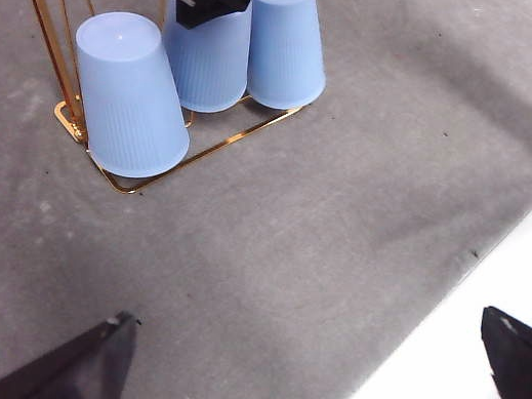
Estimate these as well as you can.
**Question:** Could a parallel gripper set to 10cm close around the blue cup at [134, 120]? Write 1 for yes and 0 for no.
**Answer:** 1

